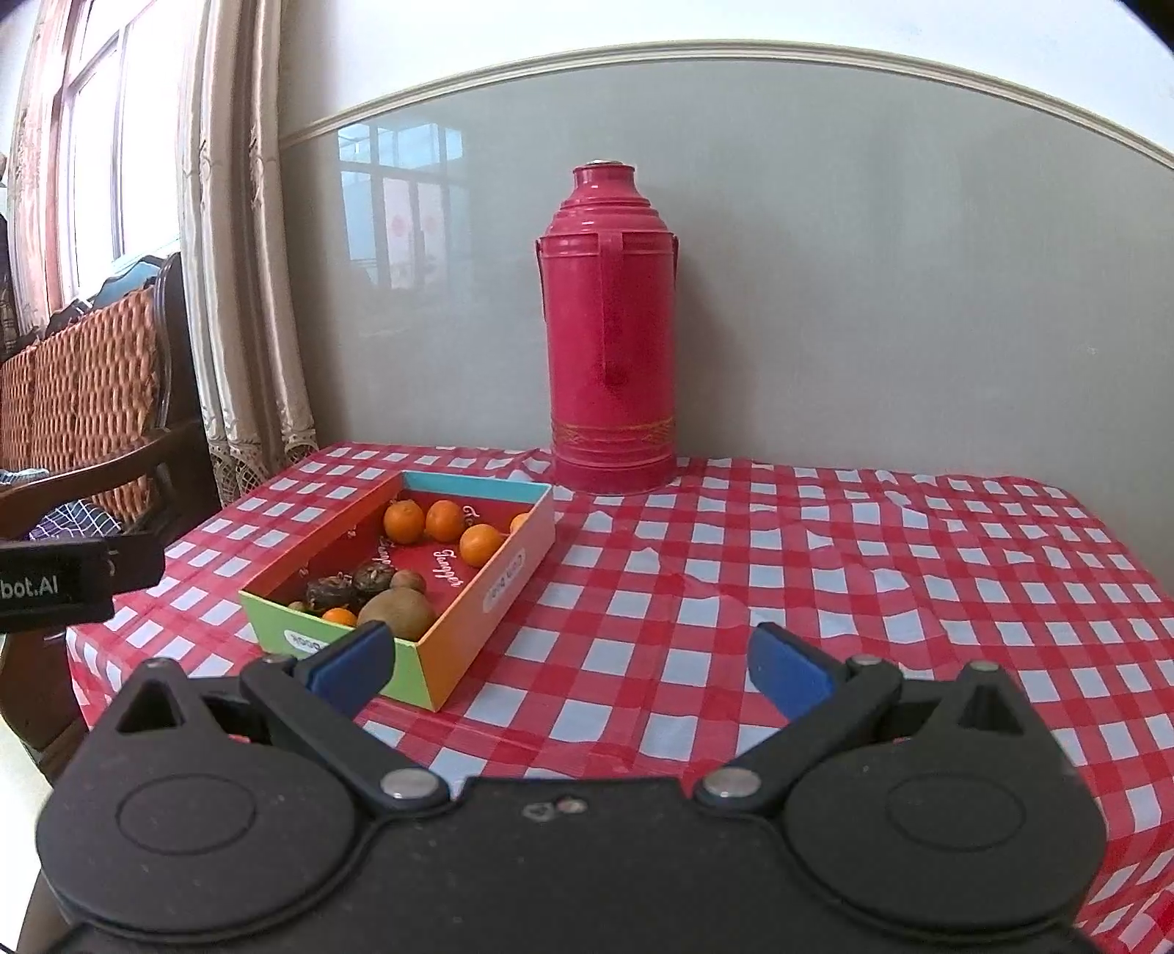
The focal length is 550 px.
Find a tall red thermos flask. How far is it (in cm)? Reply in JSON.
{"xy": [605, 249], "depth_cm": 46.6}
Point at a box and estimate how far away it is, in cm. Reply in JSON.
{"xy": [470, 601], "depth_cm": 35.2}
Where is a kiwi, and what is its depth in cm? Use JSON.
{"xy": [401, 607], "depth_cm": 35.6}
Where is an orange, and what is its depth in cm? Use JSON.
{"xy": [401, 518], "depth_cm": 49.8}
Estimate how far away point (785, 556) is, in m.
0.47
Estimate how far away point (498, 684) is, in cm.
34.4
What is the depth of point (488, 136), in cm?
62.1
